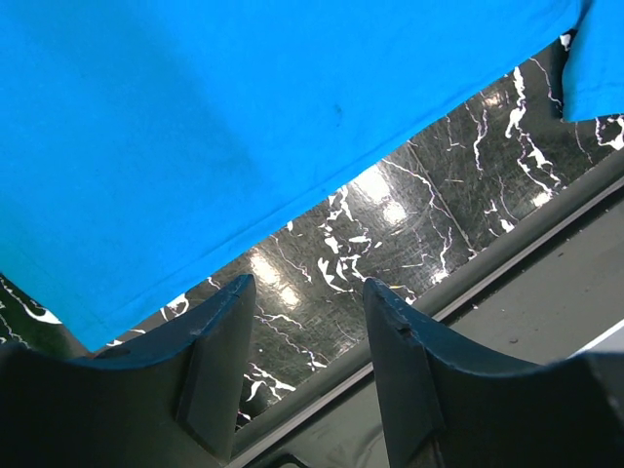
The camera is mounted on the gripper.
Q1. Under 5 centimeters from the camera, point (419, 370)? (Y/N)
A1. N

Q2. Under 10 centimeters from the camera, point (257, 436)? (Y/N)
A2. N

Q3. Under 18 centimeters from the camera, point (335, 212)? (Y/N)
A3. N

